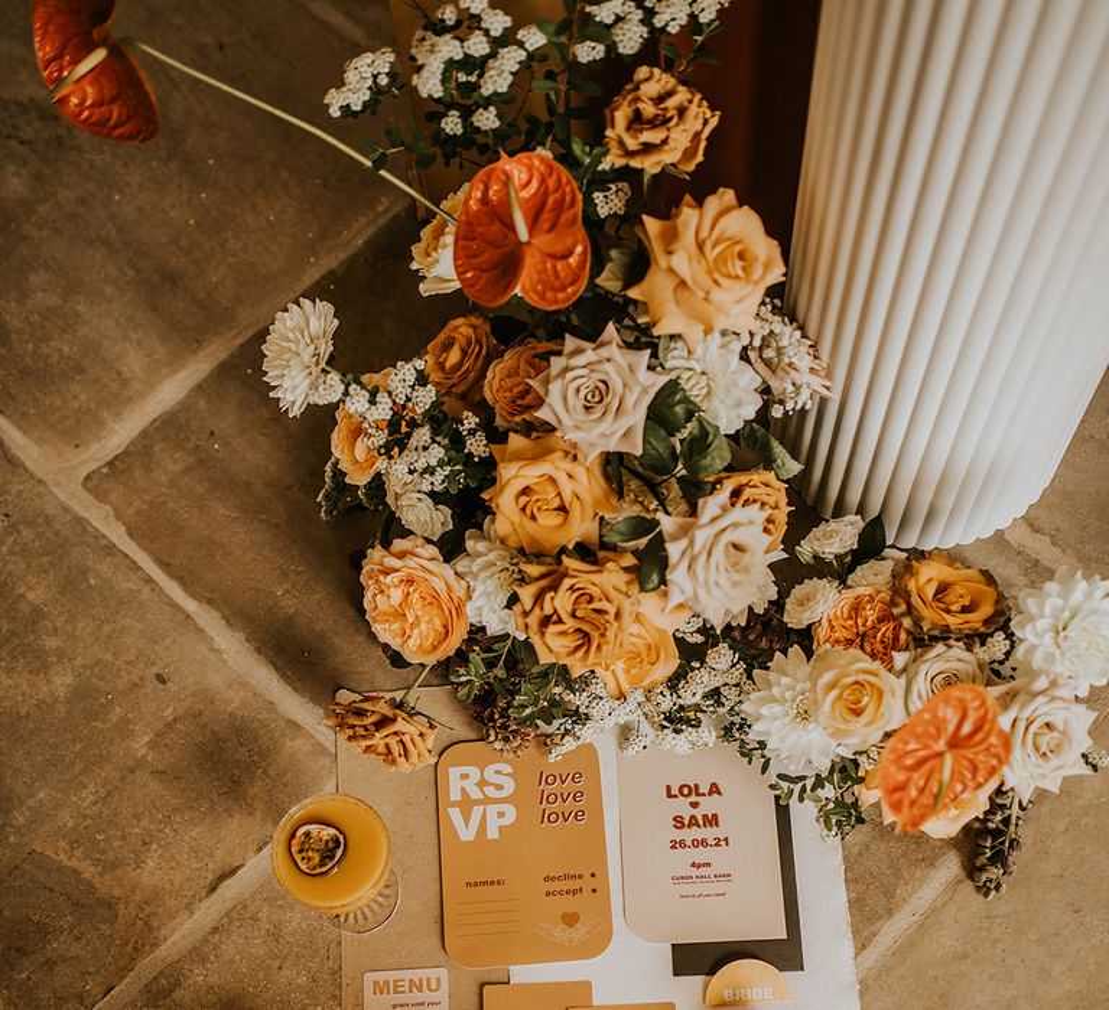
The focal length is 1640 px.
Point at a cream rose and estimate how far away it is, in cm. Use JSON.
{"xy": [706, 267], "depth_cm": 99.7}
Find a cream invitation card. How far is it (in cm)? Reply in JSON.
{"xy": [699, 849], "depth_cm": 125.4}
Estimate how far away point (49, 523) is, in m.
1.412
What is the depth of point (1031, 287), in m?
1.031
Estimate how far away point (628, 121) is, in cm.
100.6
